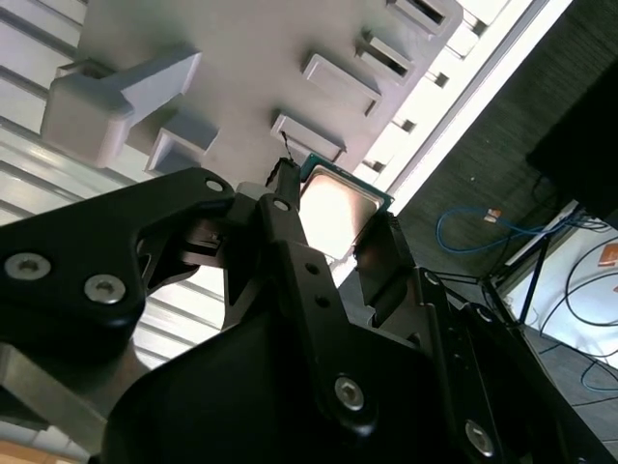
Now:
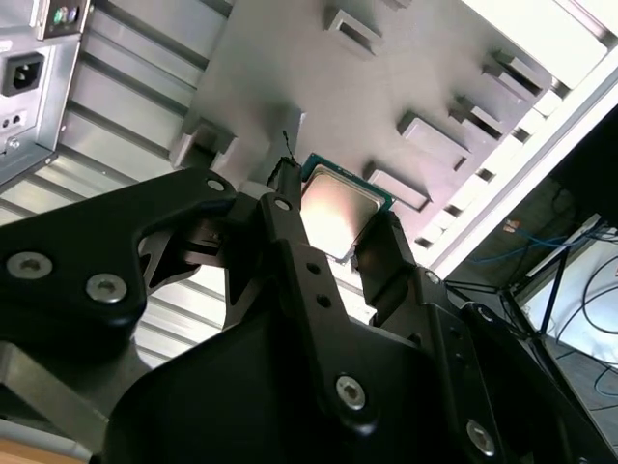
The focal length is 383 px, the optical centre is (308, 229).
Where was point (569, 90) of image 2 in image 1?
[485, 26]
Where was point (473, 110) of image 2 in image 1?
[373, 43]
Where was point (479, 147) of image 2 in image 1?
[392, 90]
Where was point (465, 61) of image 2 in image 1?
out of view
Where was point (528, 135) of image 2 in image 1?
[447, 79]
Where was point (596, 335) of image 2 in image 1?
[580, 327]
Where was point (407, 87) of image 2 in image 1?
[307, 22]
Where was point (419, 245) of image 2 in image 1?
hidden
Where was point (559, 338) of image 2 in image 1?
[543, 331]
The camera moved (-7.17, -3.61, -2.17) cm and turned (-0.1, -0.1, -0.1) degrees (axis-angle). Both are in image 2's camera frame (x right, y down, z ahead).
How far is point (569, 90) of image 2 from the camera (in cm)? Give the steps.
Match in image 1: (485, 26)
Lens distortion: small
With the camera's turn undone = (485, 26) rotated by (0.1, 0.1, 0.1) degrees = (486, 25)
Disparity in x = 486 - 569 = -83 px
Pixels from centre = 486 - 308 = 178 px
Depth = (focal length * move right - pixels from centre * move ahead) / disparity = (383 * (-7.17) - 178 * (-2.17)) / (-83) = (-2746.11 - (-386.26)) / (-83) = -2359.85 / (-83) = 28.4 cm
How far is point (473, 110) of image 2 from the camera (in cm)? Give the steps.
Match in image 1: (373, 43)
Lens distortion: small
With the camera's turn undone = (373, 43) rotated by (0.1, 0.1, 0.1) degrees = (374, 42)
Disparity in x = 374 - 473 = -99 px
Pixels from centre = 374 - 308 = 66 px
Depth = (focal length * move right - pixels from centre * move ahead) / disparity = (383 * (-7.17) - 66 * (-2.17)) / (-99) = (-2746.11 - (-143.22)) / (-99) = -2602.89 / (-99) = 26.3 cm
